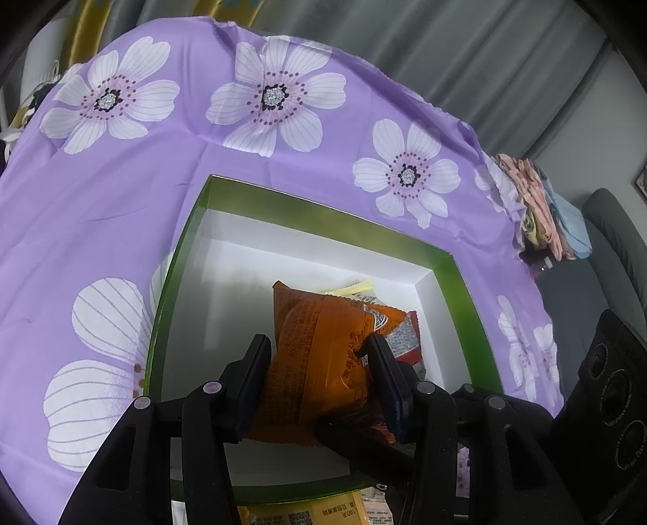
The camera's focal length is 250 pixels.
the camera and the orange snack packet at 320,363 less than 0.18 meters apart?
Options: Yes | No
Yes
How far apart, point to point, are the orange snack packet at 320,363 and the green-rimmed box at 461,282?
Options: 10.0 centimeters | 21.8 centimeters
21.8 centimeters
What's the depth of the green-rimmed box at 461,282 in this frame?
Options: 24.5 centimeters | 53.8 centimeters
24.5 centimeters
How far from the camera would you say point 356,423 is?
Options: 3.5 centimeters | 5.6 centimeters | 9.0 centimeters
9.0 centimeters
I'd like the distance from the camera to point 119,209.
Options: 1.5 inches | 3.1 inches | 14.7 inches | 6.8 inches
6.8 inches
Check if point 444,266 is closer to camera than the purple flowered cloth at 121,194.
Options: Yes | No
No
